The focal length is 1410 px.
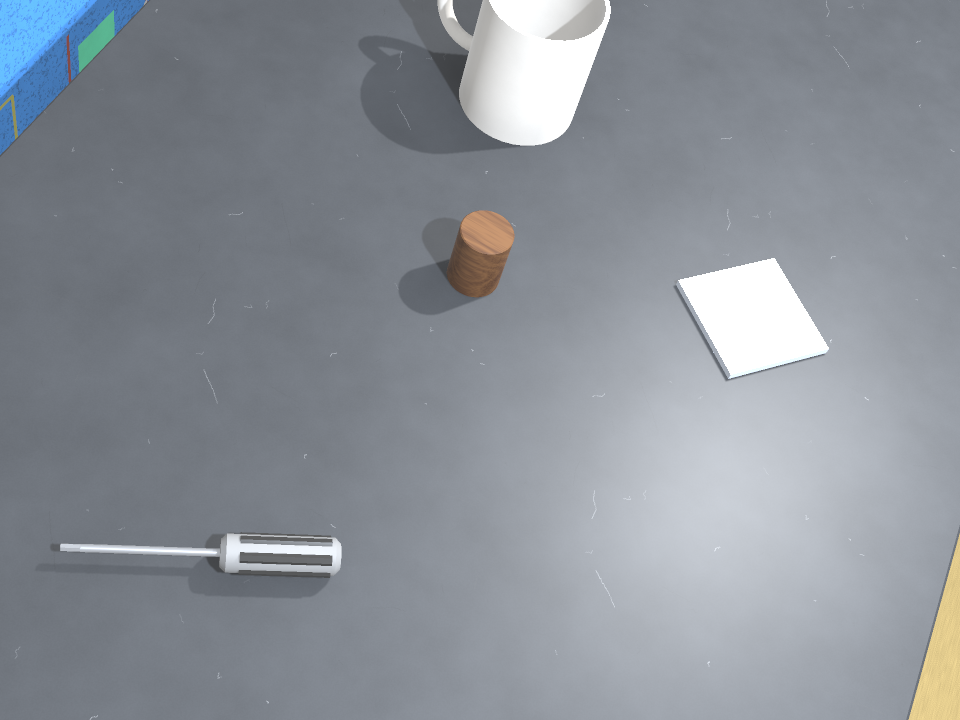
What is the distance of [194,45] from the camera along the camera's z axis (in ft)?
3.09

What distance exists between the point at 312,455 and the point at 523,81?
284mm

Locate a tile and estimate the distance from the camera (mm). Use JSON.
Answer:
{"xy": [751, 317], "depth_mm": 902}

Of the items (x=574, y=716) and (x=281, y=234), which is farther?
(x=281, y=234)

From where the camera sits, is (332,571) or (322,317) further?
(322,317)

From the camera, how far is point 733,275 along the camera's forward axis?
3.014 feet

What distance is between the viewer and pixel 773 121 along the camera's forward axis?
1.01 m

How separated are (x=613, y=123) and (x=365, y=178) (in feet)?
0.61

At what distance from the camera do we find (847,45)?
1075 mm

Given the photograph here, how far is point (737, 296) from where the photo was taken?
0.91m

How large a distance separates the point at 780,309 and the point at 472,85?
0.25 m

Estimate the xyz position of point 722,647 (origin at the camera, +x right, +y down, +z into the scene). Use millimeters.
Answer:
(133, 158, 776)

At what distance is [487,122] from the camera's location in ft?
3.09

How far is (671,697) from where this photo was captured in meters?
0.75

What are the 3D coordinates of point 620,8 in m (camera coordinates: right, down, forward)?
(0.104, -0.260, 1.046)

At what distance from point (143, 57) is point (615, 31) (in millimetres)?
339

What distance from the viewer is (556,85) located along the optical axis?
906 millimetres
